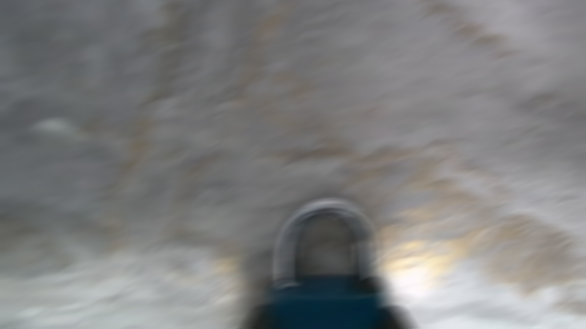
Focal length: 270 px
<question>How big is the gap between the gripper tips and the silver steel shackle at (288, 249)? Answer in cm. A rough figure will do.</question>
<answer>3 centimeters</answer>
